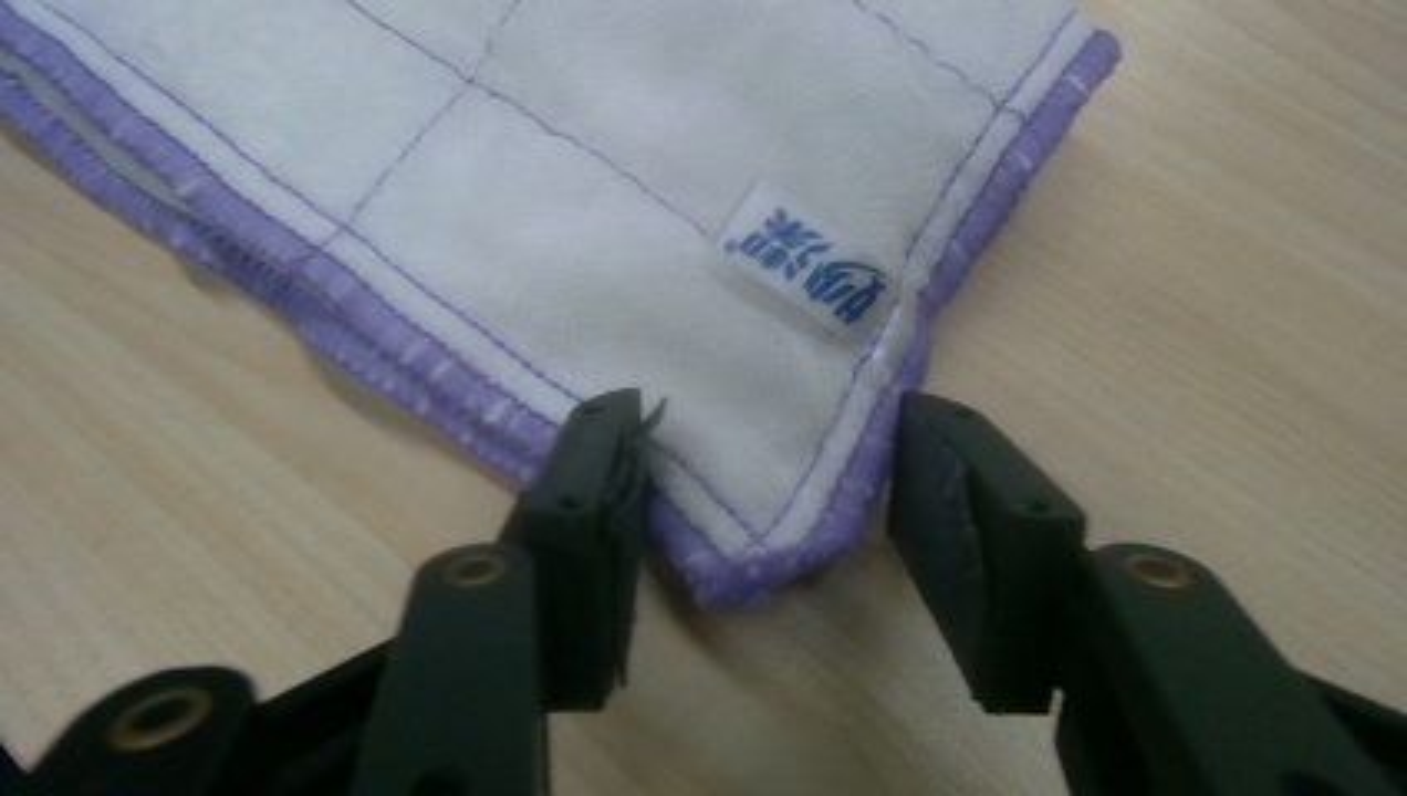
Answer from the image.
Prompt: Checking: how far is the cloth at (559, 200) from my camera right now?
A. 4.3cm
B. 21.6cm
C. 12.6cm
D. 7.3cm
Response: C. 12.6cm

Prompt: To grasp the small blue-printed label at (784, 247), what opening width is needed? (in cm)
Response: 1.4cm

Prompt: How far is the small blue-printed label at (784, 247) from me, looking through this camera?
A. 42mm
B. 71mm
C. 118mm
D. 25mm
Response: C. 118mm

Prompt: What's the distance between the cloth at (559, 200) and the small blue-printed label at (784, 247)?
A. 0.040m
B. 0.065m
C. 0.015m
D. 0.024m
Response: A. 0.040m

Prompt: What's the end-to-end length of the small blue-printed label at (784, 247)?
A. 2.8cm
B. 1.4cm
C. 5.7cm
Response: A. 2.8cm

